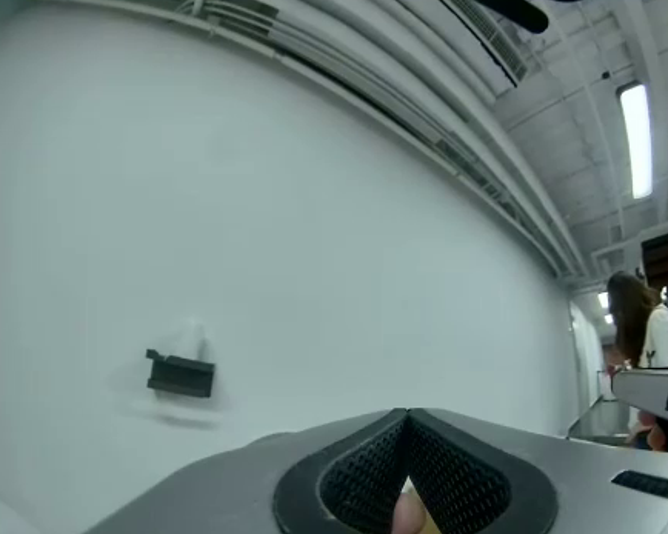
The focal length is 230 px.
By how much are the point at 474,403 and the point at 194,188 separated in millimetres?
1590

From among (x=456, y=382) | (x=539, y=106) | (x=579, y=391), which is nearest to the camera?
(x=456, y=382)

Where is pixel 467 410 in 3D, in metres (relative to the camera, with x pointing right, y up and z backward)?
(0.652, -0.744, -0.922)

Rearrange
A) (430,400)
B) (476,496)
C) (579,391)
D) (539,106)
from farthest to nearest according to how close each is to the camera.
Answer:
(579,391) → (539,106) → (430,400) → (476,496)

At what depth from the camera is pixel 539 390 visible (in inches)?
52.43

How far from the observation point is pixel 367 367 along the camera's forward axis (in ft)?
2.649

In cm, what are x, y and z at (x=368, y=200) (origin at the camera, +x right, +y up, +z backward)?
(16.1, 32.9, -113.6)

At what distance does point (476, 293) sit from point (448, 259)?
0.320 metres

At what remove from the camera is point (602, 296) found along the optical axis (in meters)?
2.376

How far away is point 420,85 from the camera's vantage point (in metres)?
1.101

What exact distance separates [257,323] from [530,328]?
220.1 centimetres

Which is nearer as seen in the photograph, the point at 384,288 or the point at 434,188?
the point at 384,288

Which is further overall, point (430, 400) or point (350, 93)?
point (350, 93)

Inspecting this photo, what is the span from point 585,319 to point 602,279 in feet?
3.763

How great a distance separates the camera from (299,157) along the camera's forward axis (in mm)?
1035

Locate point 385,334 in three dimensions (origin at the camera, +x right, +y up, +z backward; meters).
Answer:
(0.201, -0.273, -0.894)

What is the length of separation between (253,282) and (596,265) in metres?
4.009

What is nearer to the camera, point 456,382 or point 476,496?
point 476,496

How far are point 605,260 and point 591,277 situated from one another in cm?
50.3

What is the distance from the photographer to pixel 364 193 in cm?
114.1

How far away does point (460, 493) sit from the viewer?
0.164 ft

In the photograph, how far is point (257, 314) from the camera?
72.7 cm

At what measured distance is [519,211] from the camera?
69.49 inches
